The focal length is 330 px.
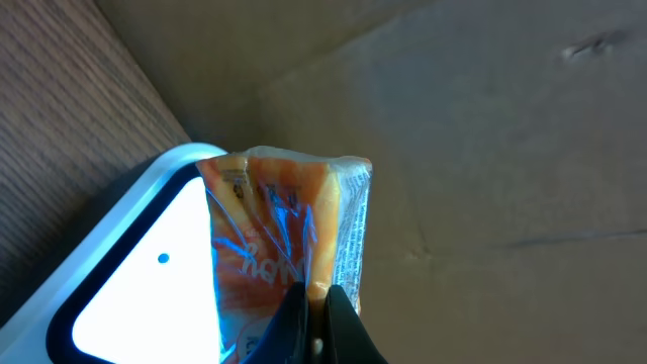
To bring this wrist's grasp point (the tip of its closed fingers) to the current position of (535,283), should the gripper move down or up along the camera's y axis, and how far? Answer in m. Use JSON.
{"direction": "down", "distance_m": 0.031}

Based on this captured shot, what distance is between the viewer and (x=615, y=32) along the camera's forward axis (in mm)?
129

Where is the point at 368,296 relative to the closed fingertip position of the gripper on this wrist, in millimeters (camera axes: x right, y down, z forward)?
(41, 65, 186)

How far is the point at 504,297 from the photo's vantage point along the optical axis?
225mm

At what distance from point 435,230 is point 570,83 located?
0.11 meters

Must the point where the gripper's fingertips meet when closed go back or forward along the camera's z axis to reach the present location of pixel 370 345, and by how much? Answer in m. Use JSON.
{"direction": "back", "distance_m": 0.034}

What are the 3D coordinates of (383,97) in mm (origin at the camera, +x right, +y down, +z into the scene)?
(35, -46, 181)

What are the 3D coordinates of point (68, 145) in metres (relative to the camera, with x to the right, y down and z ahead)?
(-0.137, -0.019, 0.176)

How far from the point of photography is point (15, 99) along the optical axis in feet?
0.54

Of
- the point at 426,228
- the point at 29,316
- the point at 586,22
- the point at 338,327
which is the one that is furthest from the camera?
the point at 426,228

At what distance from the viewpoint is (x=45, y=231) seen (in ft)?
0.53

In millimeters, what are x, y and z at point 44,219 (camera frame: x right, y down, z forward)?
(-137, 20, 161)

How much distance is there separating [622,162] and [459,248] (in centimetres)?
9.7

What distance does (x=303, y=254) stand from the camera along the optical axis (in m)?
0.10

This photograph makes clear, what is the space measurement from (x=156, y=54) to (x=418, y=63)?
170mm

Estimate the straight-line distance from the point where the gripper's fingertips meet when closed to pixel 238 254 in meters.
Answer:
0.03

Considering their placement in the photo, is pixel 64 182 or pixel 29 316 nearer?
pixel 29 316

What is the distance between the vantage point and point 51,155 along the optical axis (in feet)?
0.56

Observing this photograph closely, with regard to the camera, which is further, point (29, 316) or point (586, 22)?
point (586, 22)

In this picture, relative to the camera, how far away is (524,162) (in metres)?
0.17

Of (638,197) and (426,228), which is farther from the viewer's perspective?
(426,228)

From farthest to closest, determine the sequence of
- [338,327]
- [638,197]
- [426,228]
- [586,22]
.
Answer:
[426,228], [638,197], [586,22], [338,327]

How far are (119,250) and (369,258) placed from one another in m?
0.18

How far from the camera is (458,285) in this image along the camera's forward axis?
0.23 metres

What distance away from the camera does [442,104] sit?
0.17 m

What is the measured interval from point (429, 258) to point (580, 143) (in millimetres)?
116

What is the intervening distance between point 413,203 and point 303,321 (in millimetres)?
155
